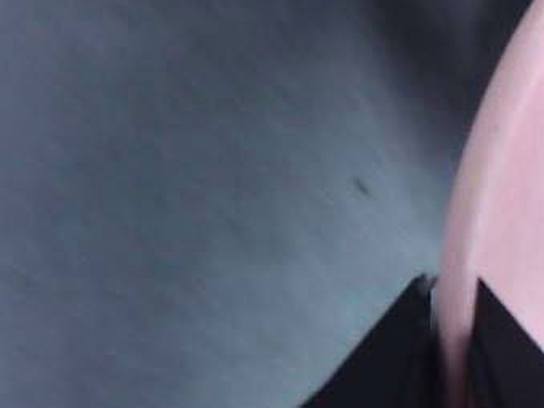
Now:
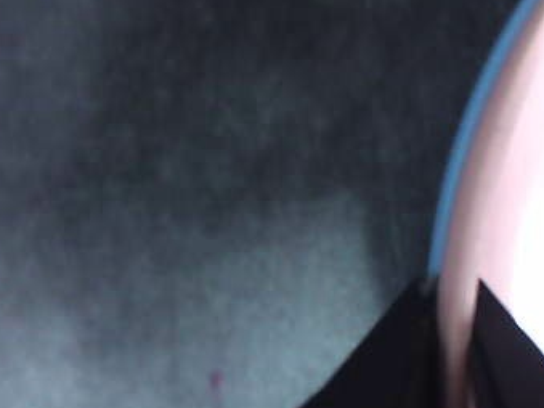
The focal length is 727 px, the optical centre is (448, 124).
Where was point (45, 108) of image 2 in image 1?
[386, 69]
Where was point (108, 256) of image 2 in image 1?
[414, 126]
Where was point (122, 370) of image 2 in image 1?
[424, 173]
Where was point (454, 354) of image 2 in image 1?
moved
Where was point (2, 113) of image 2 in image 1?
[372, 72]
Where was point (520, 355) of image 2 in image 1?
on the gripper
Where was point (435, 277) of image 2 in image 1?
on the gripper
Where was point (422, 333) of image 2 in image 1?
on the gripper
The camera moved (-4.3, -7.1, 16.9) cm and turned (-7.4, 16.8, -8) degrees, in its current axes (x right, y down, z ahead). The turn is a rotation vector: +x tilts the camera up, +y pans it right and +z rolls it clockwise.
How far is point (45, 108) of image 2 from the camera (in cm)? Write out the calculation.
Same point in image 1: (386, 69)
Lens distortion: small
Without the rotation = (386, 69) rotated by (7.4, -16.8, 8) degrees = (172, -59)
Shift in y = -59 - 108 = -167 px
Pixels from centre = -59 - 124 = -183 px
Depth = (focal length × move down - pixels from centre × move ahead) / shift = (727 × (-7.1) - (-183) × 16.9) / (-167) = (-5161.7 - (-3092.7)) / (-167) = -2069 / (-167) = 12.4 cm
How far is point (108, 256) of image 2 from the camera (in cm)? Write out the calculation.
Same point in image 1: (414, 126)
Lens distortion: small
Without the rotation = (414, 126) rotated by (7.4, -16.8, 8) degrees = (197, 8)
Shift in y = 8 - 256 = -248 px
Pixels from centre = 8 - 124 = -116 px
Depth = (focal length × move down - pixels from centre × move ahead) / shift = (727 × (-7.1) - (-116) × 16.9) / (-248) = (-5161.7 - (-1960.4)) / (-248) = -3201.3 / (-248) = 12.9 cm
